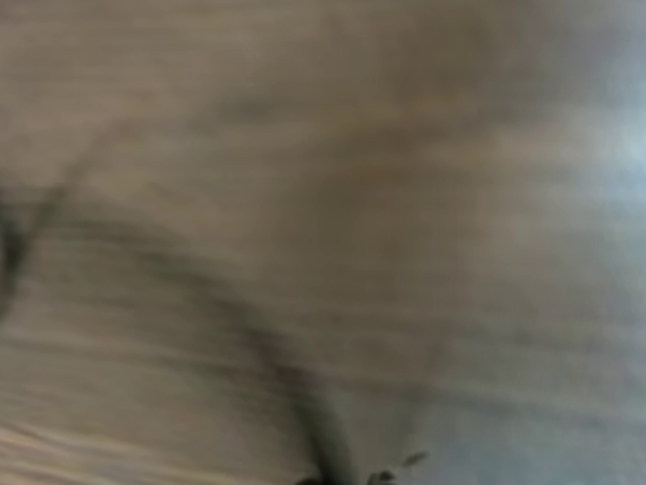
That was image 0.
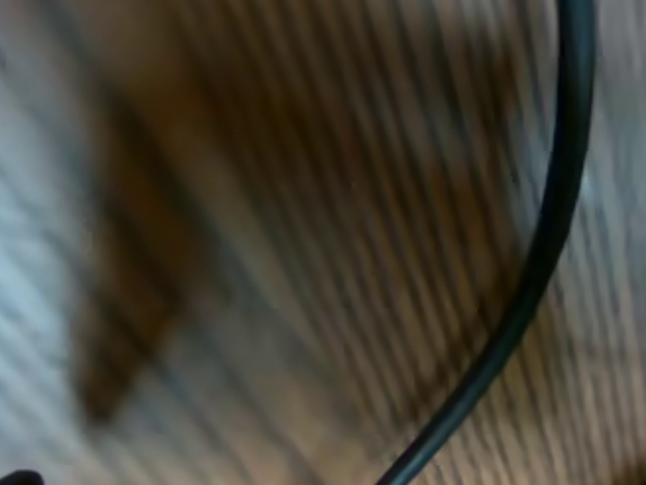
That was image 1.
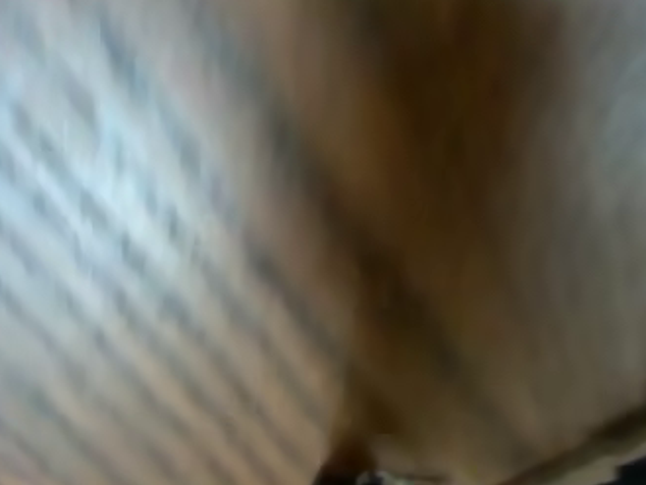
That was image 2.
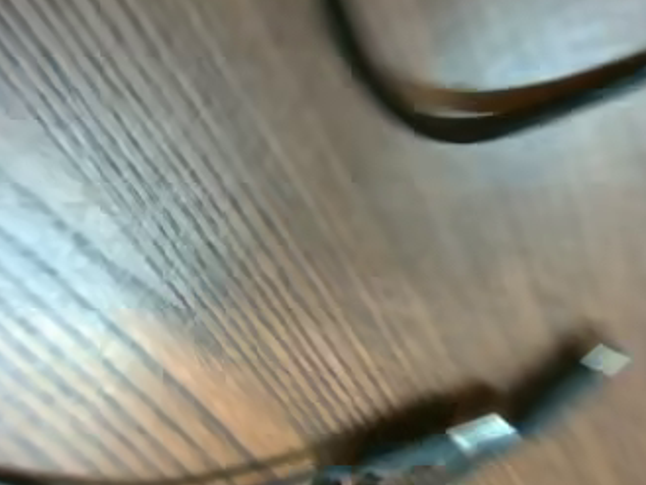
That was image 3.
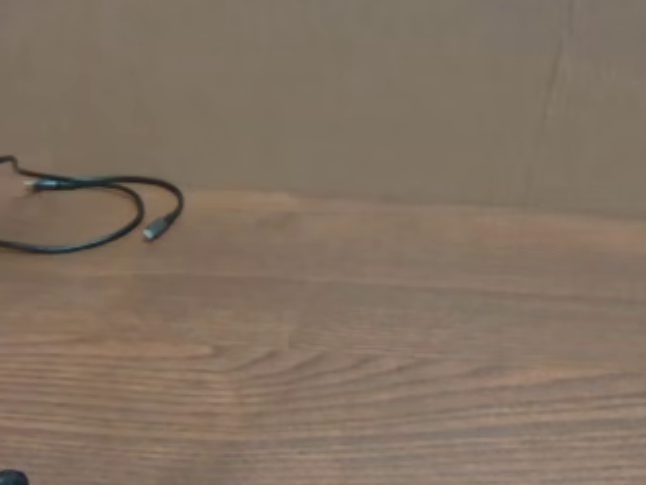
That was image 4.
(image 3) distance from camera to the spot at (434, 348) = 0.144m
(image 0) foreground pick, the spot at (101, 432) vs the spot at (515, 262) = the spot at (515, 262)
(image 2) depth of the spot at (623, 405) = 0.077m
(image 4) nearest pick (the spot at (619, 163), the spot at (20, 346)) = the spot at (20, 346)
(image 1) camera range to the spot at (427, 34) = 0.083m
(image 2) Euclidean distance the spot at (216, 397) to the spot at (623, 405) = 0.052m
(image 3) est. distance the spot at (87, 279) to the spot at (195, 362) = 0.030m
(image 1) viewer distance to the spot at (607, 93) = 0.087m
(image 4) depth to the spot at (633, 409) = 0.359m
